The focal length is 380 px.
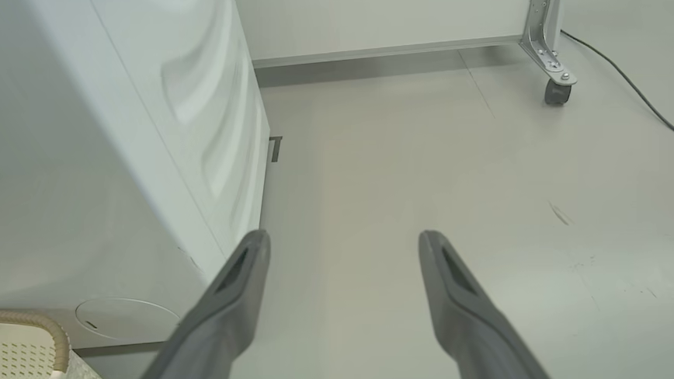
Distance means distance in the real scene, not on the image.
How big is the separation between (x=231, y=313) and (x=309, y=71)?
1.016m

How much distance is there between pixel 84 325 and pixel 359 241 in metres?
0.384

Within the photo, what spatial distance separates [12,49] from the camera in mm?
214

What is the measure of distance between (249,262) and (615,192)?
70.8 centimetres

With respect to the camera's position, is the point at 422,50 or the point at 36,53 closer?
the point at 36,53

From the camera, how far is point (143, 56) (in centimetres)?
31.2

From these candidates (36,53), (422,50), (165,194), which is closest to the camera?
(36,53)

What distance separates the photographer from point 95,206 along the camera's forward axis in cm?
29.5

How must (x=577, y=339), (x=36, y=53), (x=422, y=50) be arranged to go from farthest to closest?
(x=422, y=50) → (x=577, y=339) → (x=36, y=53)

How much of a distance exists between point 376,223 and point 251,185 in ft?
0.705

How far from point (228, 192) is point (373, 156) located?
1.145 ft

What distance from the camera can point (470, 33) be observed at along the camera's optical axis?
2.885ft

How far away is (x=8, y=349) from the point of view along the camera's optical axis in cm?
38.3

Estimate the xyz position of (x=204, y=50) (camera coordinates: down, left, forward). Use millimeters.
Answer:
(-167, 161, 475)

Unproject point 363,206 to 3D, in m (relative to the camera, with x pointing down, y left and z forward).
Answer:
(0.029, -0.045, 0.655)

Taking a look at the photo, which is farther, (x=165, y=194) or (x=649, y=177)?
(x=649, y=177)

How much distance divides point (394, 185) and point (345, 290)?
23.5cm

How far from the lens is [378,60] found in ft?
3.450

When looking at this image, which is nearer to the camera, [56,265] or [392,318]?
[56,265]

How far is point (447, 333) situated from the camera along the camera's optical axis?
92mm

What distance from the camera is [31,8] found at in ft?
0.668

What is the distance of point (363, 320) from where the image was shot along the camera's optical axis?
0.491m

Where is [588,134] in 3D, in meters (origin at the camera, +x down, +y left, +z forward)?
(-0.103, -0.476, 0.737)
